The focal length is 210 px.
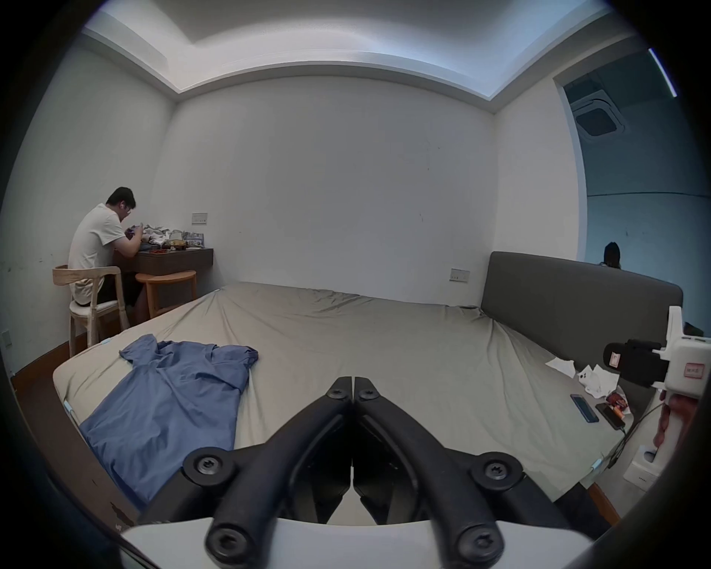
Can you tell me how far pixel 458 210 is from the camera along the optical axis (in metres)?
1.46

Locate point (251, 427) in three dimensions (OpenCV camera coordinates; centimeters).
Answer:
(-21.7, 29.3, 33.9)

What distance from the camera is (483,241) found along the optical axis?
150.9 cm

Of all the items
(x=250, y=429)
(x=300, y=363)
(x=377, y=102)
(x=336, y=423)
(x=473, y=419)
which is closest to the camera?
(x=336, y=423)

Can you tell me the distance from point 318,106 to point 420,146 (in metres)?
0.87

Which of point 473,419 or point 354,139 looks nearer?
point 473,419

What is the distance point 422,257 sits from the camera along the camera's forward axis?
1527 millimetres

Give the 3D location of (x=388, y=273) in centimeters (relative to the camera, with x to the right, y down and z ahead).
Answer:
(24.2, -9.3, 154.4)

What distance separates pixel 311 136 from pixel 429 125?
945 mm

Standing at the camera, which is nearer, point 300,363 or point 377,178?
point 300,363

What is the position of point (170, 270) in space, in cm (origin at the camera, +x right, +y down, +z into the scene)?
(-118.6, -10.0, 101.1)

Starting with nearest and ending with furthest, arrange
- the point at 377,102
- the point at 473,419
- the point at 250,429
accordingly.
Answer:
the point at 250,429 → the point at 473,419 → the point at 377,102

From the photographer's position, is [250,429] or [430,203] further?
[430,203]

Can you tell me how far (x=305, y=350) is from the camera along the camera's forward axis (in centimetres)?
70.4

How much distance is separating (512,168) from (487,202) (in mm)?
373

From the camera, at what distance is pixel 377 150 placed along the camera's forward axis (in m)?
1.36

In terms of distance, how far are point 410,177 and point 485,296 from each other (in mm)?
1109

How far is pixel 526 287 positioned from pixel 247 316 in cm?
159.0

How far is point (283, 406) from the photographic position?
425 mm

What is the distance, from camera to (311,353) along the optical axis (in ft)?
2.25

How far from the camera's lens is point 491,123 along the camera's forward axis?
129.4cm

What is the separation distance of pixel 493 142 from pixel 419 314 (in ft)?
5.56

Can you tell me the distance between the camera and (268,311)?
100.5 centimetres
